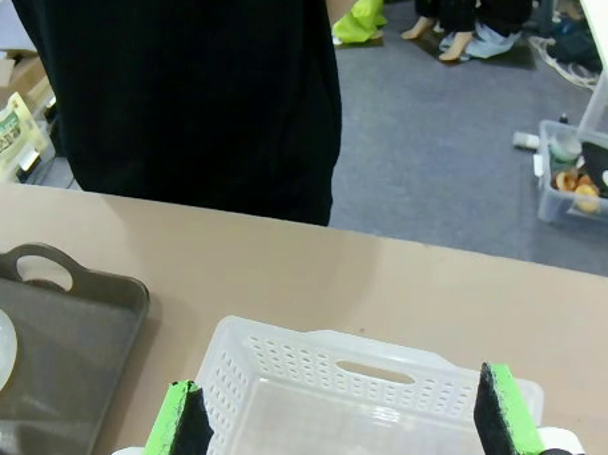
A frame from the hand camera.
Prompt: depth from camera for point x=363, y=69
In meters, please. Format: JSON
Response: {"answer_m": 2.081}

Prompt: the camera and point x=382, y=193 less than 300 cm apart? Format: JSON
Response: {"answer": true}

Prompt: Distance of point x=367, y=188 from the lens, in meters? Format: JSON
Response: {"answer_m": 1.644}

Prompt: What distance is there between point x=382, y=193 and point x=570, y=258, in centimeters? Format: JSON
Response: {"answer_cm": 66.7}

